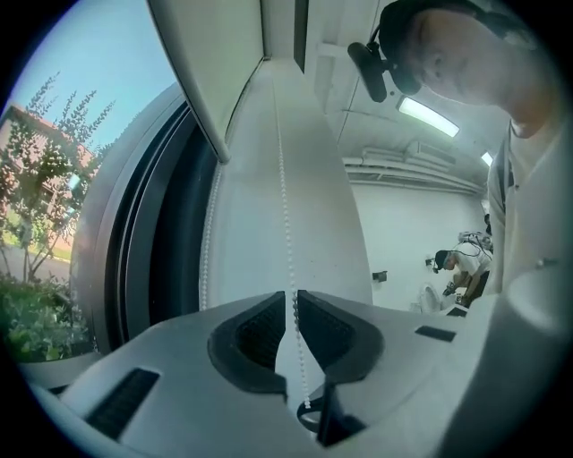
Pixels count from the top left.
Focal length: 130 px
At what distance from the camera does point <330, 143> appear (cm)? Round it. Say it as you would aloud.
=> Twenty-two centimetres.
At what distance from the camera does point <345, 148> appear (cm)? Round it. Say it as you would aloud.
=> One hundred seventy-four centimetres.
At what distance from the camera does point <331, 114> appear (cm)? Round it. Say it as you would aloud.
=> One hundred twenty-six centimetres.
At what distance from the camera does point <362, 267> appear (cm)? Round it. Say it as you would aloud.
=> Sixteen centimetres.
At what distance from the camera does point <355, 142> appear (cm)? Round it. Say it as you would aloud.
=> One hundred sixty-two centimetres.
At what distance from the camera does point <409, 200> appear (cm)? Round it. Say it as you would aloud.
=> One hundred ninety-one centimetres.
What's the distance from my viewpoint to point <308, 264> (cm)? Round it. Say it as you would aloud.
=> Sixteen centimetres.
